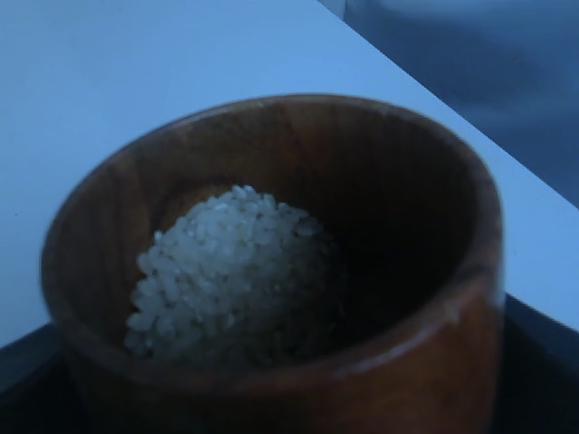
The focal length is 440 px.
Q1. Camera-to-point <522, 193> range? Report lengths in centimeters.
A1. approximately 36.0 centimetres

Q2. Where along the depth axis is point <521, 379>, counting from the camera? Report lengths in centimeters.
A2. approximately 7.8 centimetres

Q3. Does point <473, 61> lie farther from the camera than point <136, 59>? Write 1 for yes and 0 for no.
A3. 1

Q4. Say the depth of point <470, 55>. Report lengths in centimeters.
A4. approximately 58.7 centimetres

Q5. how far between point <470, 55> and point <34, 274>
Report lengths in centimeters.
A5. approximately 55.2 centimetres

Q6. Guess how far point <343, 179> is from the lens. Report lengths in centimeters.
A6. approximately 11.2 centimetres

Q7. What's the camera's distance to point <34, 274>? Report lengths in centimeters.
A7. approximately 30.7 centimetres

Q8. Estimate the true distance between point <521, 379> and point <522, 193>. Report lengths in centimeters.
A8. approximately 32.0 centimetres

